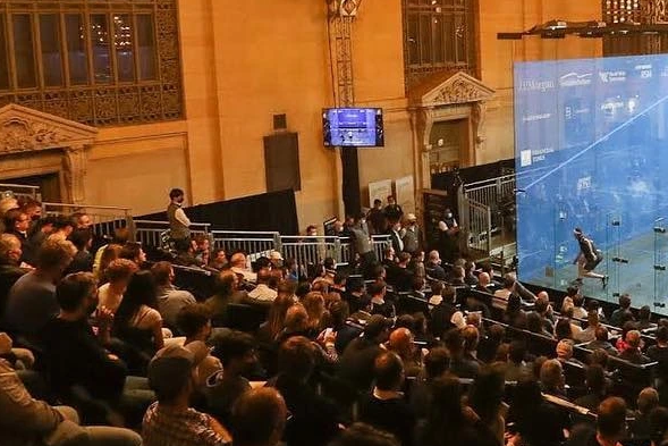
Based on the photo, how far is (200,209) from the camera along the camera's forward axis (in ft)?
40.0

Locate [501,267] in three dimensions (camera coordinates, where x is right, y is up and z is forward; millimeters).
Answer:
(2794, -707, 12469)

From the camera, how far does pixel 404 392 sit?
427 cm

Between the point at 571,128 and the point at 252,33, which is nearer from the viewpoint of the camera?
the point at 571,128

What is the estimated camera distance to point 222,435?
10.3 ft

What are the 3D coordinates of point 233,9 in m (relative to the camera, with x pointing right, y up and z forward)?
(-1.56, 3.40, 12.13)

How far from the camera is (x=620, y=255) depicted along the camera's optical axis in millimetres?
10927

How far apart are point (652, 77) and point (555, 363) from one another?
7457mm

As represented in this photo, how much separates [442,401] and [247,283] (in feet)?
15.5

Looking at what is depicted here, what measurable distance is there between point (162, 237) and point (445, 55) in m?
6.92

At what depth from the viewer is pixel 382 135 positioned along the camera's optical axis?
13030 mm

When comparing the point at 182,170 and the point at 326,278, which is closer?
the point at 326,278

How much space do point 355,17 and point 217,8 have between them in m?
2.64

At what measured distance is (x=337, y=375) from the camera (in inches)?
177

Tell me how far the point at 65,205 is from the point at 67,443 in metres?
8.10

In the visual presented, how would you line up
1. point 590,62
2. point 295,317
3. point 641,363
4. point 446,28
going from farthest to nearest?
point 446,28, point 590,62, point 641,363, point 295,317

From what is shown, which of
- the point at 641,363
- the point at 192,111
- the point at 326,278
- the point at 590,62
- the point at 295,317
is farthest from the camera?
the point at 192,111

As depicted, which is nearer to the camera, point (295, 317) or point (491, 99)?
point (295, 317)

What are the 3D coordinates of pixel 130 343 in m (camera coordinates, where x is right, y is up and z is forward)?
(-1.09, -0.64, 4.57)

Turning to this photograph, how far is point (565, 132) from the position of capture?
10.2m

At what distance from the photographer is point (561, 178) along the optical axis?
10.5 metres

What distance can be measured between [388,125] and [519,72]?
421 cm

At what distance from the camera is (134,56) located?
11546 millimetres
